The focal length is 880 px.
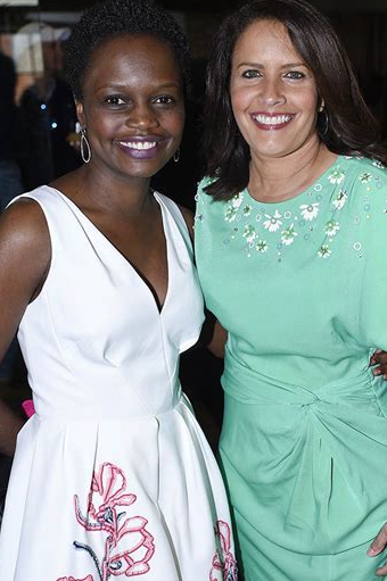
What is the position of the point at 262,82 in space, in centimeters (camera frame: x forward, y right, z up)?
(165, 13, 39)

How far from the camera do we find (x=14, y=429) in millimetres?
1704

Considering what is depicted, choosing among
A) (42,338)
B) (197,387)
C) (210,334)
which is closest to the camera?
(42,338)

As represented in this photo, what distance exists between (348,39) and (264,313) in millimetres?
2023

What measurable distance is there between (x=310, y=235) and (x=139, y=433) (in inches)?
18.7

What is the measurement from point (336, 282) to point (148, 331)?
0.35m

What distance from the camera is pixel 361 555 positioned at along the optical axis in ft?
5.45

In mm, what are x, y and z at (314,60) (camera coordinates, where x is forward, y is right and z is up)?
(1612, 220, 417)

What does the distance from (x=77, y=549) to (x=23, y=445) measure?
0.22 metres

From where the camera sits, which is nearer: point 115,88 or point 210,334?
point 115,88

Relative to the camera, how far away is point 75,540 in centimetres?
153

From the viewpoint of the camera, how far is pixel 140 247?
5.58ft

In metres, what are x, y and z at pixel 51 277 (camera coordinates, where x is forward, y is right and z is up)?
(1.54, -0.25, 0.02)

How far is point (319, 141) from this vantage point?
171 centimetres

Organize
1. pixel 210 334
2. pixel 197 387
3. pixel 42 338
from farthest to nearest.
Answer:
1. pixel 197 387
2. pixel 210 334
3. pixel 42 338

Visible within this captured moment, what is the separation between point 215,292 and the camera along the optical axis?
170 cm

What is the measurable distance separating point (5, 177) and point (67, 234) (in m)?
1.89

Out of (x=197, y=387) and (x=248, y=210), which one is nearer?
(x=248, y=210)

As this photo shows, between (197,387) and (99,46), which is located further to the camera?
(197,387)

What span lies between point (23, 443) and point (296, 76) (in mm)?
847

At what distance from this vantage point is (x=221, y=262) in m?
1.71

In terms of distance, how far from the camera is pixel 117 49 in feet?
5.27

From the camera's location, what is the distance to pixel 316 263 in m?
1.58
